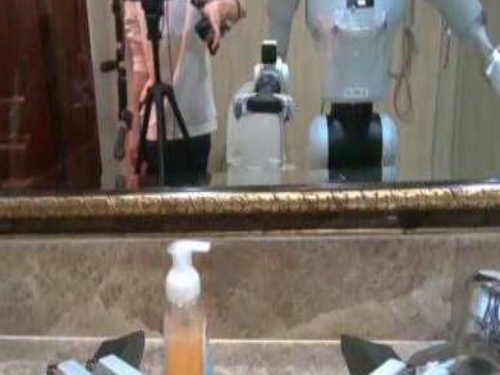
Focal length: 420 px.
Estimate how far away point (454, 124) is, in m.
2.713
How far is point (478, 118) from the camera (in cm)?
253.2
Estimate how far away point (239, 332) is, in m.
0.602
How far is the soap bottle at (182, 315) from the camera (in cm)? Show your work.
Real size ≈ 4.6 cm
Edge pixels: (165, 315), (205, 315)
Size in pixels = 205 - 165 = 40 px
Depth = focal length × real size / size in pixels = 420 × 4.6 / 40 = 48.3 cm
